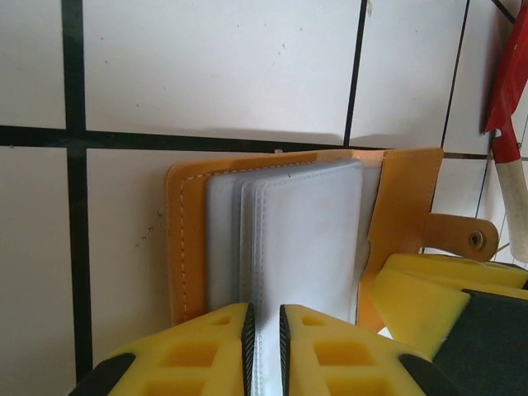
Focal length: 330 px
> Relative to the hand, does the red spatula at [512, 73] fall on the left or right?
Right
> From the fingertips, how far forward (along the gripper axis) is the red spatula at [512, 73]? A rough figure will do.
18 cm
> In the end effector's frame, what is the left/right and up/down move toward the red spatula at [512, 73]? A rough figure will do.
18 cm right, then 5 cm up
